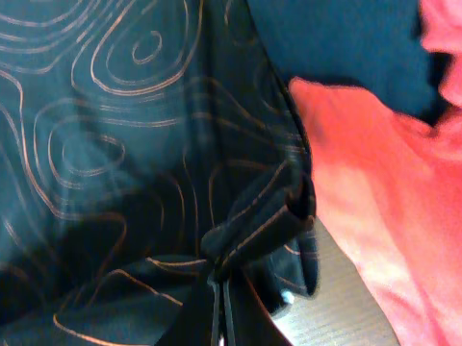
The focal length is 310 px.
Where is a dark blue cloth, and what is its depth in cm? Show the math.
Position in the image: (337, 48)
Edges: (270, 59), (431, 59)
Apparent span = 431 - 270 = 161 px
Actual span ~ 9.8 cm
Depth = focal length * actual span / apparent span = 310 * 9.8 / 161 = 18.9 cm
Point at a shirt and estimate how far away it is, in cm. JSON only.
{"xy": [59, 144], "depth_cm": 22.9}
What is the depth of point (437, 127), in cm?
18.2
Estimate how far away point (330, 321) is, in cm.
21.4
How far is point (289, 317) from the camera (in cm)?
21.7
